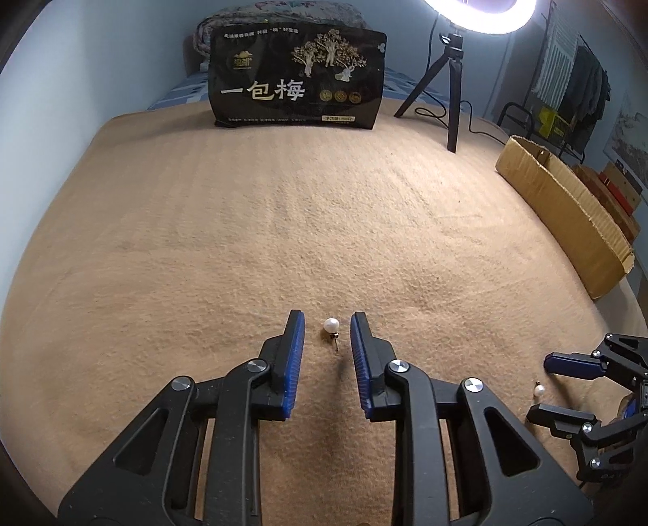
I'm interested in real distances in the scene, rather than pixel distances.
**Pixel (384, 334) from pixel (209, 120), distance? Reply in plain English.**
The actual distance between pixel (384, 334) and pixel (209, 120) is close to 14.3in.

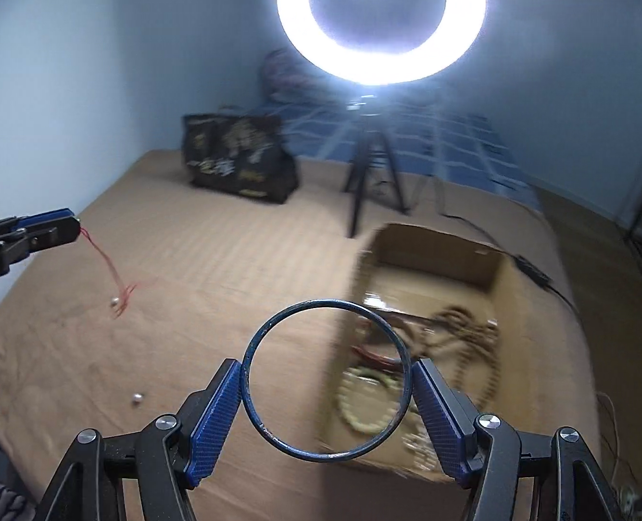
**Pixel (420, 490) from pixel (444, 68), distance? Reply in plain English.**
The actual distance between pixel (420, 490) and pixel (444, 68) is close to 17.0in.

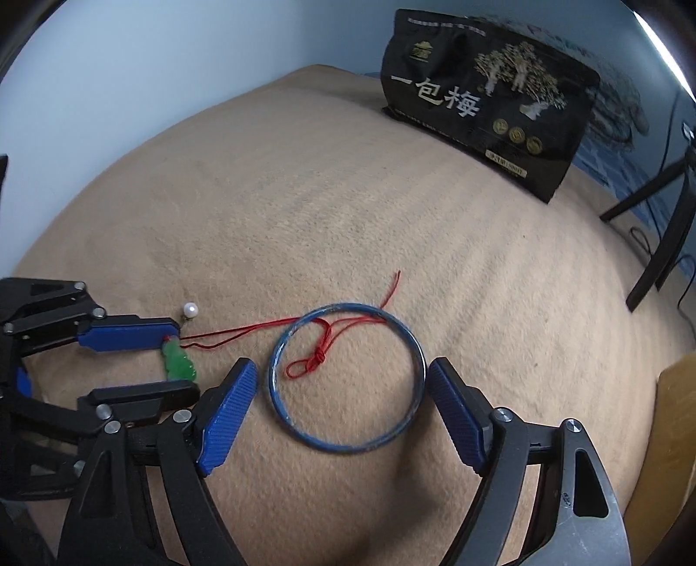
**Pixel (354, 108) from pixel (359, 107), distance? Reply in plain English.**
The actual distance between pixel (354, 108) and pixel (359, 107) is close to 0.4in.

